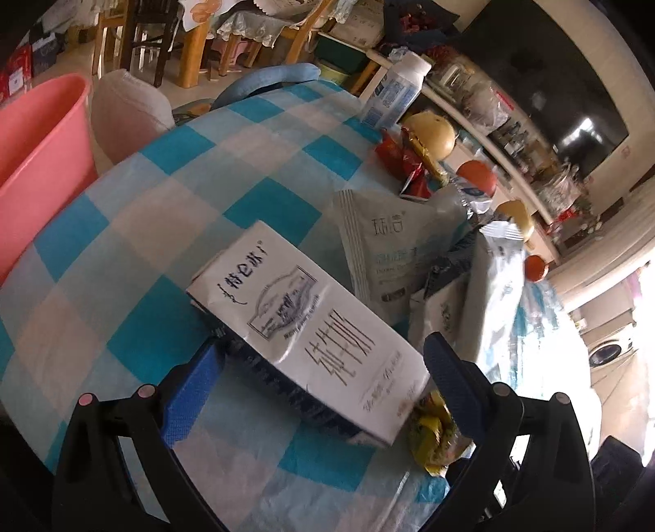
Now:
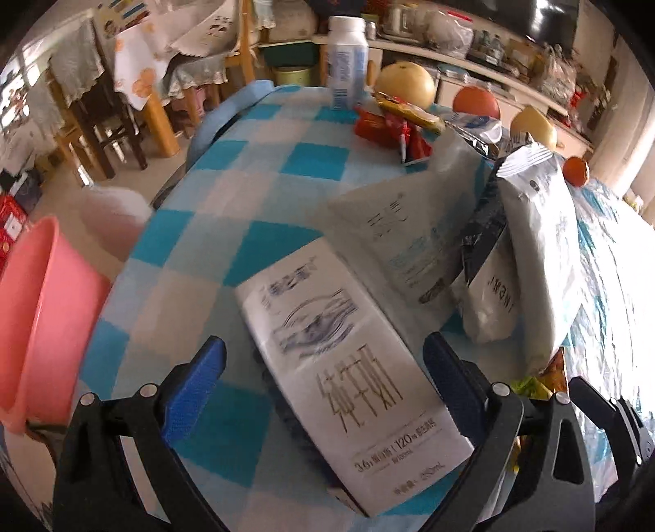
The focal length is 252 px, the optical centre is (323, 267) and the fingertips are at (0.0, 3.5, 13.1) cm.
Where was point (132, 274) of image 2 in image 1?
[137, 167]
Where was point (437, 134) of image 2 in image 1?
[439, 185]
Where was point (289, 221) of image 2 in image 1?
[297, 191]
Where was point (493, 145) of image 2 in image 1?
[477, 215]
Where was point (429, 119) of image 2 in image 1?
[439, 170]
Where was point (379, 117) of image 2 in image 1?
[399, 149]
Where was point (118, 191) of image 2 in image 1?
[151, 90]
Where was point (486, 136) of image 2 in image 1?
[474, 205]
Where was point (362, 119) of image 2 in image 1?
[385, 144]
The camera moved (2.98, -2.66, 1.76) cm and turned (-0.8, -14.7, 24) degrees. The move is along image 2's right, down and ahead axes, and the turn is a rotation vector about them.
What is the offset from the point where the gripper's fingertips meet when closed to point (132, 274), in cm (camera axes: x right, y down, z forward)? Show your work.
Match in image 1: (137, 167)
Lens distortion: too large to triangulate
Depth ≈ 16.1 cm
Right of the camera ≈ -15.6 cm
Down from the camera ≈ 0.6 cm
From the fingertips = (right, down, depth) - fingertips = (-15.6, 0.6, 16.1) - (0.0, 3.5, 13.1) = (-15.6, -2.9, 3.0) cm
Between the fingers? no
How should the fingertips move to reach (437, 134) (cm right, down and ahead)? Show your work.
Match in image 1: (439, 185)
Lens distortion: too large to triangulate
Depth ≈ 19.2 cm
Right of the camera ≈ 10.6 cm
Down from the camera ≈ -12.3 cm
From the fingertips = (right, down, depth) - fingertips = (10.6, -12.3, 19.2) - (0.0, 3.5, 13.1) = (10.6, -15.8, 6.1) cm
Between the fingers? no
